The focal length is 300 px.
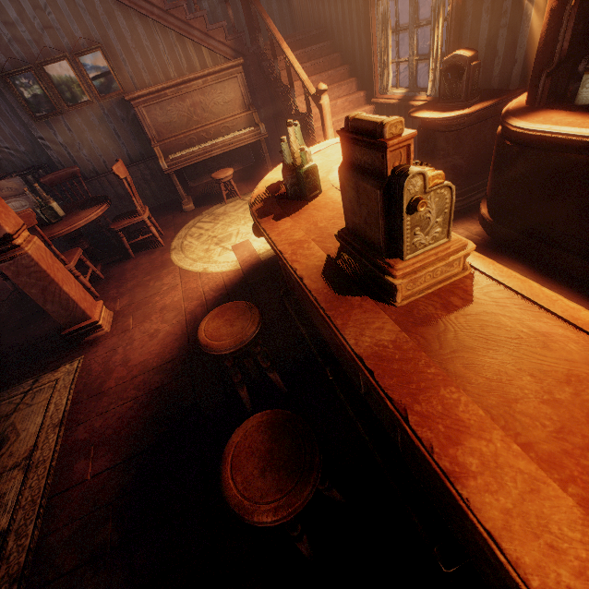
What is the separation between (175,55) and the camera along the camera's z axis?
5027 millimetres

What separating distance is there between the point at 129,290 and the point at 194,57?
4.29 meters

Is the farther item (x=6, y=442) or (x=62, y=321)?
(x=62, y=321)

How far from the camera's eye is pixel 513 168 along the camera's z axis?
2.41 meters

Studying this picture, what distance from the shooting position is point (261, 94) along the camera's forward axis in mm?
5722

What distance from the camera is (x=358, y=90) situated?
16.7ft

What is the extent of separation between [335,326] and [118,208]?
6305 millimetres

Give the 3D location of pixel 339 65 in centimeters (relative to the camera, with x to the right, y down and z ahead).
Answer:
(80, -410, 527)

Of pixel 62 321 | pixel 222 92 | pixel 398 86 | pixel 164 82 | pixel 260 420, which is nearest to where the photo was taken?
pixel 260 420

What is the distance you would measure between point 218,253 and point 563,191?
3.44 m

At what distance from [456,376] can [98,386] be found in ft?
9.44

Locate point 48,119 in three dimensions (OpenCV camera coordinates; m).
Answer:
(-4.08, -2.90, 4.89)

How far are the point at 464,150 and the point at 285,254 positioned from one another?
2.56 m

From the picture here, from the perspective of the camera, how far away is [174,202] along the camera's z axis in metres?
6.00

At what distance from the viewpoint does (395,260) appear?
113 centimetres

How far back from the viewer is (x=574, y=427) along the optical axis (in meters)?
0.73

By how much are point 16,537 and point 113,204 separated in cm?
555

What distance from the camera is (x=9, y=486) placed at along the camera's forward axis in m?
2.04

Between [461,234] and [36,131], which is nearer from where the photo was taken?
[461,234]

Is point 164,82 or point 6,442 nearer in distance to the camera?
point 6,442

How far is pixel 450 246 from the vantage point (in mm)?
1134

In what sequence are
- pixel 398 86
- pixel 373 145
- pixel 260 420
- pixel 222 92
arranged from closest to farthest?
pixel 373 145 < pixel 260 420 < pixel 398 86 < pixel 222 92

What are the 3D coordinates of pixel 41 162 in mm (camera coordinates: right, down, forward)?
(-5268, -2735, 6140)
